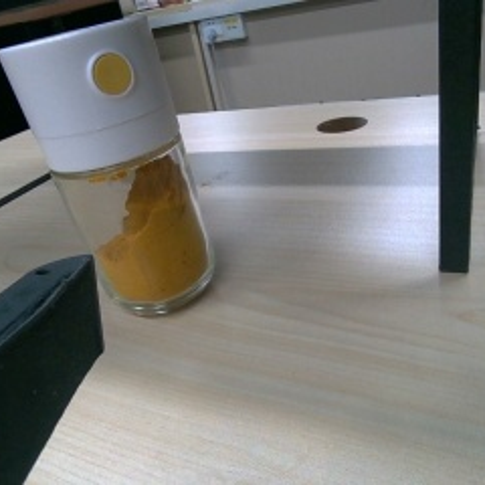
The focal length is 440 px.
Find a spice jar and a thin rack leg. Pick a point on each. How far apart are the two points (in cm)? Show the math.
Spice jar: at (120, 168), depth ~ 16.1 cm
Thin rack leg: at (457, 130), depth ~ 15.1 cm
Gap across the image ~ 12.0 cm
Depth gap = 16.1 - 15.1 = 1.0 cm
Total distance = sqrt(gap across the image**2 + depth gap**2) = sqrt(12.0**2 + 1.0**2) = 12.0 cm
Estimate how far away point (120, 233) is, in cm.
17.4
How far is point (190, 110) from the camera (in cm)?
168.2
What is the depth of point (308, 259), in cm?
21.1
